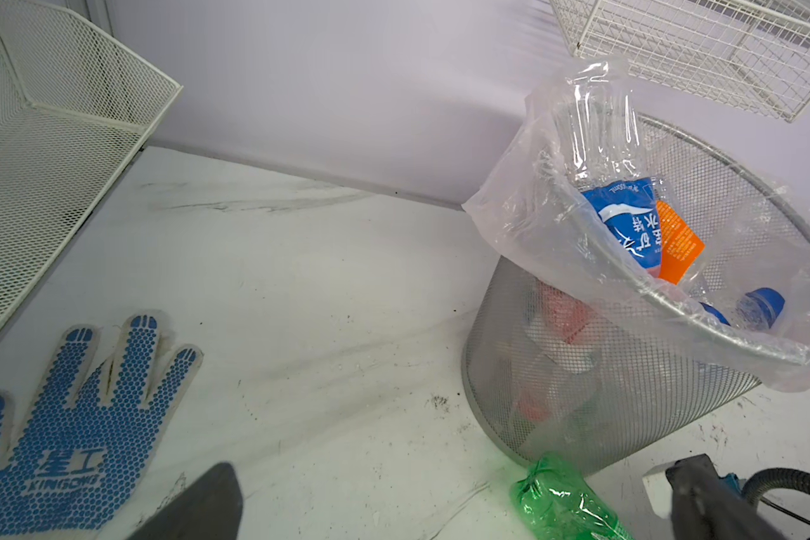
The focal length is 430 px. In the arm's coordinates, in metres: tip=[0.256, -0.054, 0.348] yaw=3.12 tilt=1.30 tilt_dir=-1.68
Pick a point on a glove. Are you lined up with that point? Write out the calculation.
Glove: at (60, 445)
Where the gripper would land if lowered vertically: below the image
Error right in the image ≈ -0.232 m
Error up in the image ≈ 0.120 m
Image right, in the arm's axes = (cos(yaw), sin(yaw)) = (cos(3.12), sin(3.12)) = (-1.000, 0.022)
Image up, in the arm's axes = (-sin(yaw), cos(yaw)) = (-0.022, -1.000)
Move = error right × image right + error up × image up = -0.232 × (-1.000, 0.022) + 0.120 × (-0.022, -1.000) = (0.229, -0.125) m
New position = tip + move = (0.256, -0.054) + (0.229, -0.125) = (0.485, -0.179) m
Length of the move = √(0.229² + (-0.125)²) = 0.261 m
Lined up (within 0.02 m)? 0.261 ≥ 0.02, so no
